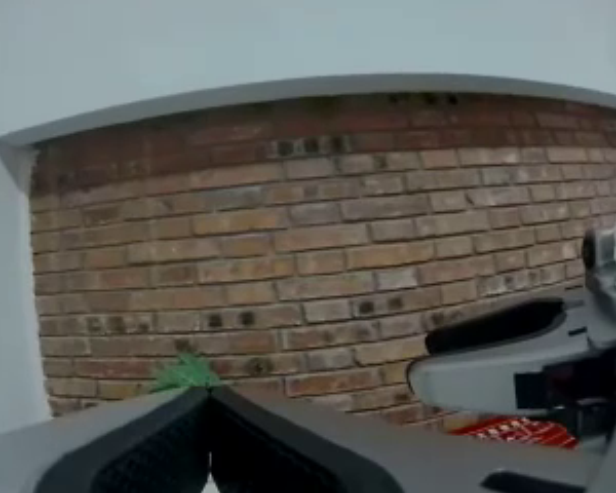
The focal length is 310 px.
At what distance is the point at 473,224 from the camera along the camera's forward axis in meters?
0.853

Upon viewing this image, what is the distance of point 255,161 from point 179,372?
522 mm

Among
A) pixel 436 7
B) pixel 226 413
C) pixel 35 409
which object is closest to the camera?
pixel 226 413

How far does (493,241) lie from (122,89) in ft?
3.359

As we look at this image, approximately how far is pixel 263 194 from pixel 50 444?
0.724 meters

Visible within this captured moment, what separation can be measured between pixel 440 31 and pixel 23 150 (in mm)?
1182

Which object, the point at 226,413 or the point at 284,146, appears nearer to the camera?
the point at 226,413

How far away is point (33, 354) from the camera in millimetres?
591

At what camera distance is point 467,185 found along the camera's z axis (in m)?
0.858

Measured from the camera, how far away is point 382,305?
79.0 cm

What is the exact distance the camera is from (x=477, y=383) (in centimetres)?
16.0

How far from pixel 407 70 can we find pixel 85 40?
0.785 meters

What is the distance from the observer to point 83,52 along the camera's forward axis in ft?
1.747

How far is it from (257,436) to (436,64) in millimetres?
856

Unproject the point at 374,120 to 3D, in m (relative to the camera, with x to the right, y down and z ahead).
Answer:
(0.189, -0.331, 0.820)

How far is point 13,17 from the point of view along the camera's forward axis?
18.96 inches

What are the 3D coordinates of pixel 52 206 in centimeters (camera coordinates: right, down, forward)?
(-67.9, -10.9, 64.0)

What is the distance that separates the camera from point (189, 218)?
0.713 meters

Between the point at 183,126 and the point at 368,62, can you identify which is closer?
the point at 368,62

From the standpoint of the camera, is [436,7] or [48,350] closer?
[48,350]

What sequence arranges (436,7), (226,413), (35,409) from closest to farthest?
(226,413), (35,409), (436,7)

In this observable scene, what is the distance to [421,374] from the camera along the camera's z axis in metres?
0.180

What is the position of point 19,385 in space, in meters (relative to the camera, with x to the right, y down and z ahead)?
(-0.696, 0.378, 0.521)
